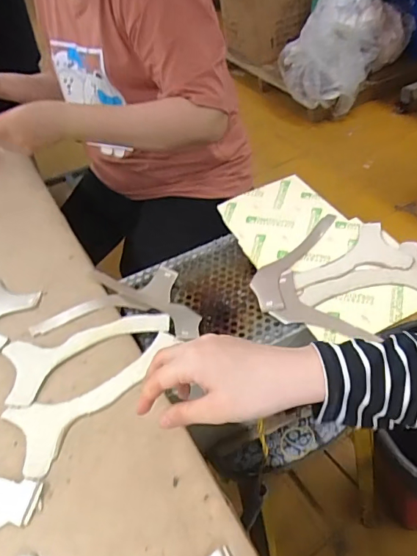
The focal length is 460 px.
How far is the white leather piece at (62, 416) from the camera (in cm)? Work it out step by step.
Opposite edges: (23, 476), (169, 333)
Physical size ≈ 21.6 cm
Apparent size = sqrt((169 - 23)^2 + (476 - 333)^2) = 204 px
Distance from the camera = focal length * physical size / apparent size = 460 * 21.6 / 204 = 48.7 cm
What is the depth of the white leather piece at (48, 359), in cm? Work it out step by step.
Opposite edges: (2, 354), (169, 317)
Physical size ≈ 19.5 cm
Apparent size = sqrt((169 - 2)^2 + (354 - 317)^2) = 171 px
Distance from the camera = focal length * physical size / apparent size = 460 * 19.5 / 171 = 52.5 cm
